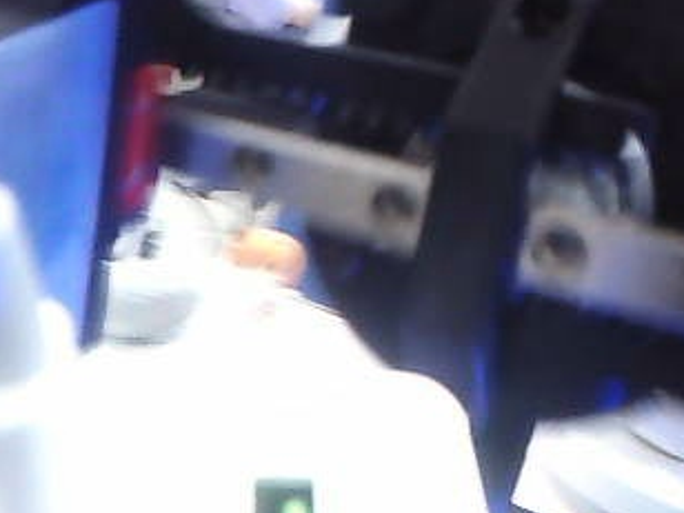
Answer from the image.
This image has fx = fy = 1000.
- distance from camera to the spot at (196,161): 13.6 centimeters
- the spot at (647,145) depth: 12.2 centimeters
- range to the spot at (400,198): 12.5 centimeters
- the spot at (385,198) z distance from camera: 12.6 centimeters
